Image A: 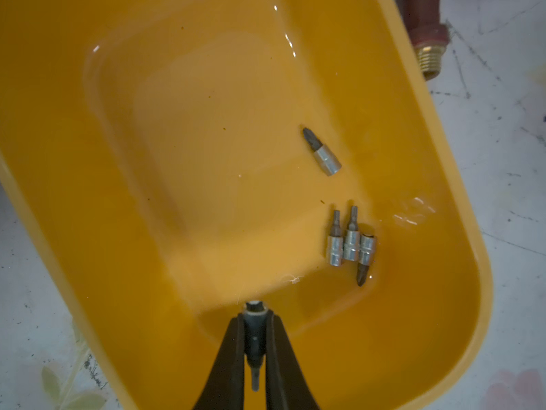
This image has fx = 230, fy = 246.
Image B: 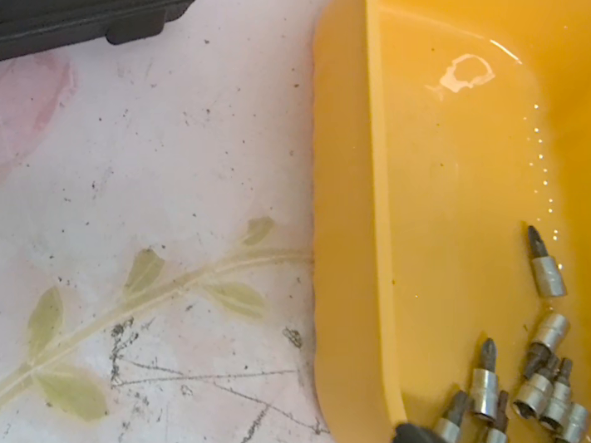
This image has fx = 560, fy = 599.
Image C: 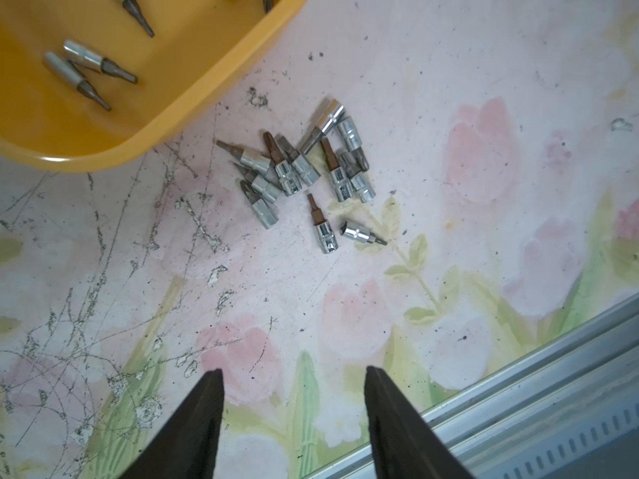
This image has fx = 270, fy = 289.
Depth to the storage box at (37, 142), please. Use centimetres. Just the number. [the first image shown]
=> 9.6
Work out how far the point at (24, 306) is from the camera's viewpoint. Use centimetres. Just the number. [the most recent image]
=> 16.1
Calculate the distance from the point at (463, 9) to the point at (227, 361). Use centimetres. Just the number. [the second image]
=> 22.1
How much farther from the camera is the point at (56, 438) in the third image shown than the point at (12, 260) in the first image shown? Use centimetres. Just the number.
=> 4.4
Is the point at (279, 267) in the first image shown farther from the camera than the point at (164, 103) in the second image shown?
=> no
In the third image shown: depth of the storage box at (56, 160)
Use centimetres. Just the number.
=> 8.9
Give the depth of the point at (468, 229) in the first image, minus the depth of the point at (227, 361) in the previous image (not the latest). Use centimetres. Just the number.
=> -14.2
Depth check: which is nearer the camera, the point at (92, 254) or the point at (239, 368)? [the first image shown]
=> point at (239, 368)
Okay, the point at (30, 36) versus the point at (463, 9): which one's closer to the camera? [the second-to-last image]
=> point at (30, 36)
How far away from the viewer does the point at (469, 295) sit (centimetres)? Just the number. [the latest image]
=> 22.1
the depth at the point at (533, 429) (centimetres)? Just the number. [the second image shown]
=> 30.6
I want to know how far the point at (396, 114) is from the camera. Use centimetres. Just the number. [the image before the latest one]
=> 31.3
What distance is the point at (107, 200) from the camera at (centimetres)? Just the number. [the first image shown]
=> 12.4
